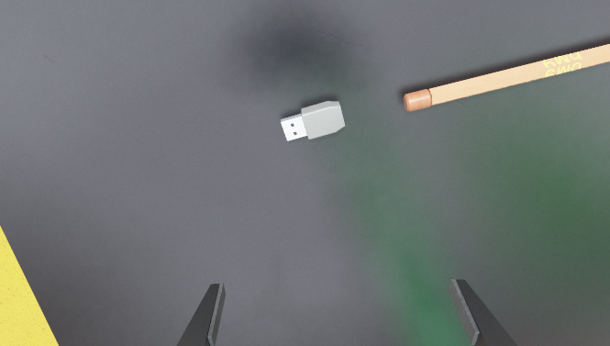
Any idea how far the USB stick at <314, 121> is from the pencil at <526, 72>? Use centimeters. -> They're about 11.2 cm apart.
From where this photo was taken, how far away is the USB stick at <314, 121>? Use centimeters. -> Its depth is about 21.0 cm.
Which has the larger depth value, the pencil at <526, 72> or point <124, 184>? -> I'd go with point <124, 184>.
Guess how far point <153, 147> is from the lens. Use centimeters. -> Depth: 22.3 cm.
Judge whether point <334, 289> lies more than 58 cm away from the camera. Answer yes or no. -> no
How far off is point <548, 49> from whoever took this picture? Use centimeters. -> Estimated at 20.7 cm.
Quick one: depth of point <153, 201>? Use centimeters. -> It's 24.2 cm away.
